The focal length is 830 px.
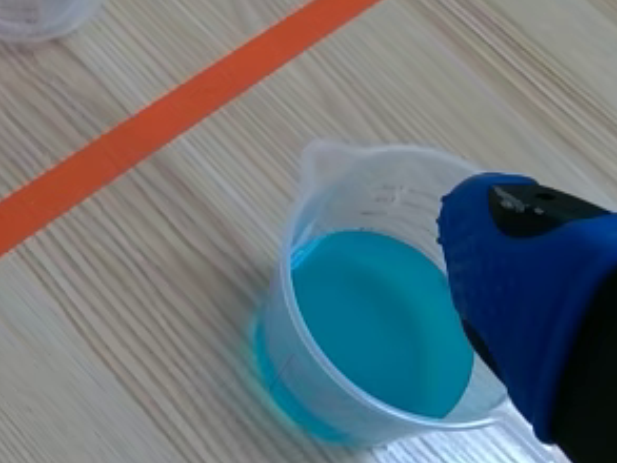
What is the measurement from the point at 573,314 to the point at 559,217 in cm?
1.1

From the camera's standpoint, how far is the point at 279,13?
1.329 ft

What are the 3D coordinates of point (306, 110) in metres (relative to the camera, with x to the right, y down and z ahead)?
(-0.002, -0.056, 0.385)

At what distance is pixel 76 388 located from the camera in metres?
0.304

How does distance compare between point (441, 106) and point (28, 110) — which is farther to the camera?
point (441, 106)

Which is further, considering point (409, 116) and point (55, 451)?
point (409, 116)

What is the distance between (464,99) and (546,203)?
31.8cm

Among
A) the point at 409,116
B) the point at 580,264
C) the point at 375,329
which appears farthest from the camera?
the point at 409,116

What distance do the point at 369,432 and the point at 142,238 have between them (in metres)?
0.122

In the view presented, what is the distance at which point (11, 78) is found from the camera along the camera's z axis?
0.350 metres

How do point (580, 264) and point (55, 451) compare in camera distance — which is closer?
point (580, 264)

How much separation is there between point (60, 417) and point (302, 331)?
10.8 centimetres

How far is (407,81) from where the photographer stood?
16.03 inches

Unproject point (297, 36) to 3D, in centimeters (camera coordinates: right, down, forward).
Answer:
(-0.6, -9.5, 40.1)

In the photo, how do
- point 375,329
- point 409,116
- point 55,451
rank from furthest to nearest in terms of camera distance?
point 409,116 → point 375,329 → point 55,451

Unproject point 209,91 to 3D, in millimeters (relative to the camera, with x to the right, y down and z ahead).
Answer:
(-46, -64, 374)

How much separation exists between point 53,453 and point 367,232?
0.141 m

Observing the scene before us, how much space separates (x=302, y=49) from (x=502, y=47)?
10.6 cm

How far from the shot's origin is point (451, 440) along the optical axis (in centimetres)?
33.7

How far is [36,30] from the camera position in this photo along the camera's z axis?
0.348 m

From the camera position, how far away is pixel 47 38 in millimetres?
357

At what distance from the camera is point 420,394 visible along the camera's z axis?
323 mm

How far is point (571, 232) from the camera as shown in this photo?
0.094m
